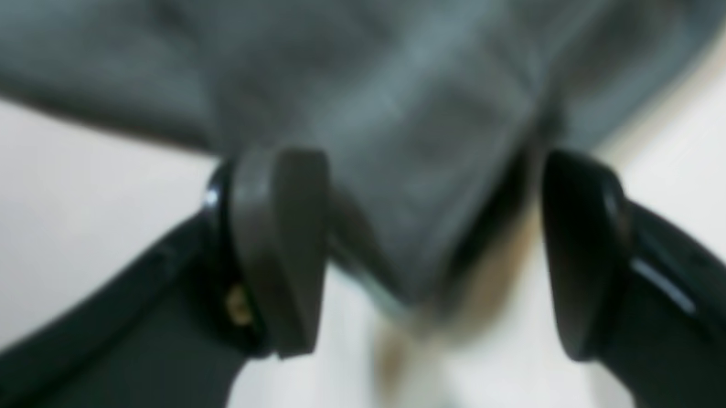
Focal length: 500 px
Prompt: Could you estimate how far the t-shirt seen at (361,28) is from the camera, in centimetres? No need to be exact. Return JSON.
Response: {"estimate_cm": 14}

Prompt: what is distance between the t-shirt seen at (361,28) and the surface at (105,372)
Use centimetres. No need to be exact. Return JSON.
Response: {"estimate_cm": 10}

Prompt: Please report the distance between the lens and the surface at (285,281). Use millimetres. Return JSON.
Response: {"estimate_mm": 86}

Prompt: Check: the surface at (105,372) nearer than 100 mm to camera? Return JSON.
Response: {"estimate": true}

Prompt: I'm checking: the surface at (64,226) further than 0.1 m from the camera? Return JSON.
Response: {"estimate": true}

